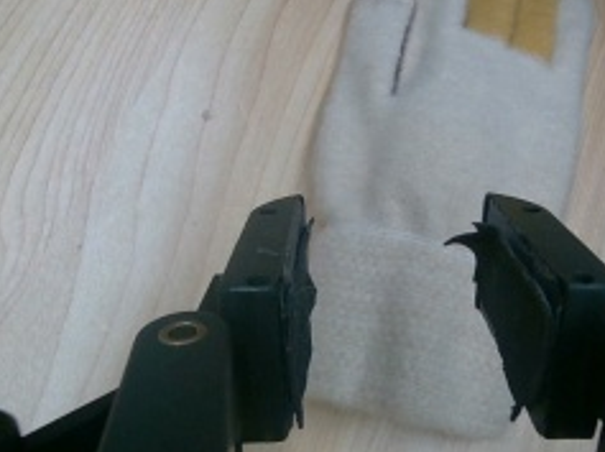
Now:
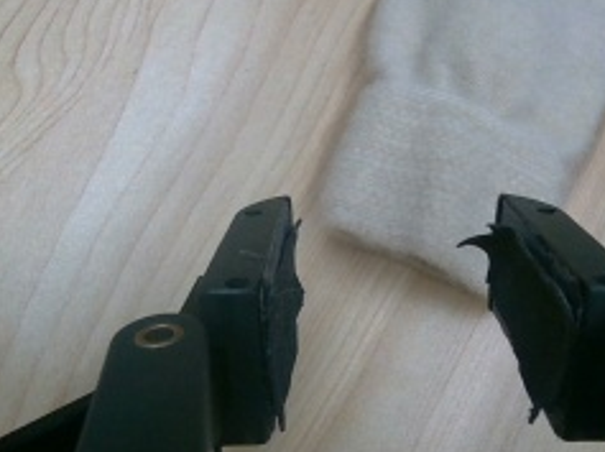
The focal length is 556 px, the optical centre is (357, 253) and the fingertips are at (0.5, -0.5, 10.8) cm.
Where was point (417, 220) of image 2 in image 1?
[390, 382]
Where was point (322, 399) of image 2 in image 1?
out of view
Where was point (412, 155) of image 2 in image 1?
[374, 307]
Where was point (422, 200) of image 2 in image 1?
[392, 358]
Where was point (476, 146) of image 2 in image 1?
[438, 288]
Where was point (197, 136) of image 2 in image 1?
[153, 307]
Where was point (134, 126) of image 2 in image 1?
[86, 307]
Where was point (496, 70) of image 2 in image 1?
[448, 200]
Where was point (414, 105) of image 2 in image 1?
[370, 251]
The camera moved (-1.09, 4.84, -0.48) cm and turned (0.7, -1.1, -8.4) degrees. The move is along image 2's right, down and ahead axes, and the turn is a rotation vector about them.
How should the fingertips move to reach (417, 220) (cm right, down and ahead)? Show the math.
Match in image 1: (390, 382)
Lens distortion: small
With the camera's turn undone = (390, 382) rotated by (-0.7, 1.1, 8.4) degrees = (381, 394)
Shift in y = 394 - 220 = 174 px
Pixels from centre = 394 - 253 = 141 px
Depth = (focal length × move down - pixels from centre × move ahead) / shift = (556 × 4.84 - 141 × (-0.48)) / 174 = (2691.04 - (-67.68)) / 174 = 2758.72 / 174 = 15.9 cm
Right of the camera = (x - centre x) × depth / focal length = (417 - 357) × 15.9 / 556 = 1.7 cm
Down from the camera = (y - centre y) × depth / focal length = (220 - 253) × 15.9 / 556 = -0.9 cm
From the fingertips = (right, down, depth) - fingertips = (1.7, -0.9, 15.9) - (0.5, -0.5, 10.8) = (1.2, -0.4, 5.1) cm
If I closed now, would that point be between the fingertips? no
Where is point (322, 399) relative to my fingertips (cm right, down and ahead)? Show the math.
Match in image 1: out of view, so can't triangulate
Estimated depth ≈ 16.7 cm
Right of the camera = (x - centre x) × depth / focal length = (322 - 357) × 16.7 / 556 = -1.1 cm
Down from the camera = (y - centre y) × depth / focal length = (399 - 253) × 16.7 / 556 = 4.4 cm
From the fingertips = (right, down, depth) - fingertips = (-1.1, 4.4, 16.7) - (0.5, -0.5, 10.8) = (-1.6, 4.9, 5.9) cm
If I closed now, would that point be between the fingertips? no
